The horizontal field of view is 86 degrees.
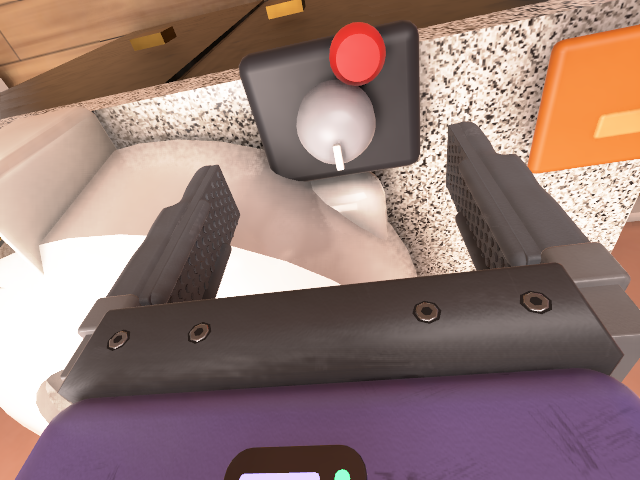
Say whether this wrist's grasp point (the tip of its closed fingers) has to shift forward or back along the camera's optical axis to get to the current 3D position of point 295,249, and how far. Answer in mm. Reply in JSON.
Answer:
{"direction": "forward", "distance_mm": 81}

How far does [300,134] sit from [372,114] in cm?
4.9

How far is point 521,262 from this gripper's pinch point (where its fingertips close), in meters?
0.089

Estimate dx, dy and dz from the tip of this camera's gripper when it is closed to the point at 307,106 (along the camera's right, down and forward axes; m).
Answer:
(-0.014, -0.057, 0.071)

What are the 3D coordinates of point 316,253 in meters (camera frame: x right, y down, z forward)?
(-0.002, 0.009, 0.239)

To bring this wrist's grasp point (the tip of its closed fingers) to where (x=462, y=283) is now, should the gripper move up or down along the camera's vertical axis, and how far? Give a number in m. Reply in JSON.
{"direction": "down", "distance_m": 0.037}

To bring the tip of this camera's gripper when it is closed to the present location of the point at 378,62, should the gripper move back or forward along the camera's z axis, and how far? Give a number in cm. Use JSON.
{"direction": "forward", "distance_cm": 5.5}

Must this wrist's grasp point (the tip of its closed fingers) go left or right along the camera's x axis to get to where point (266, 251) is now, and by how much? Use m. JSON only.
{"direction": "left", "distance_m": 0.040}

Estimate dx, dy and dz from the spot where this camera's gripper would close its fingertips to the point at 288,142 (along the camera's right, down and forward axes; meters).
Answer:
(-0.029, -0.044, 0.107)

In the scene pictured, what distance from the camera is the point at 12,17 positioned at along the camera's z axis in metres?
0.956

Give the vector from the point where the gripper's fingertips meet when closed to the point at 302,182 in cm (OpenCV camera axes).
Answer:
(-2.0, -1.8, 13.1)

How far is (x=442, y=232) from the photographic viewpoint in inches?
13.98

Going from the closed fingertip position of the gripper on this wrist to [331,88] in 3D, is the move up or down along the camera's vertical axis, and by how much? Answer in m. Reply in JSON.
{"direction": "up", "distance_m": 0.067}

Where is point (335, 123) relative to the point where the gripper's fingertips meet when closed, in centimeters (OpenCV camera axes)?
(0.4, -4.4, 6.4)

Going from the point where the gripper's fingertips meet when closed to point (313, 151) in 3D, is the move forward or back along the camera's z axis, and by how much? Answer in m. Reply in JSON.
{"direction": "forward", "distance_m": 0.080}

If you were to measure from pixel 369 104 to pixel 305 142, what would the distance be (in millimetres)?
48

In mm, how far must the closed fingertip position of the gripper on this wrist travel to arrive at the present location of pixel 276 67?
116

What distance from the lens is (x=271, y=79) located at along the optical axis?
0.229 meters

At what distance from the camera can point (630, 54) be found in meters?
0.201

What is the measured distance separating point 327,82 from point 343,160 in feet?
0.167
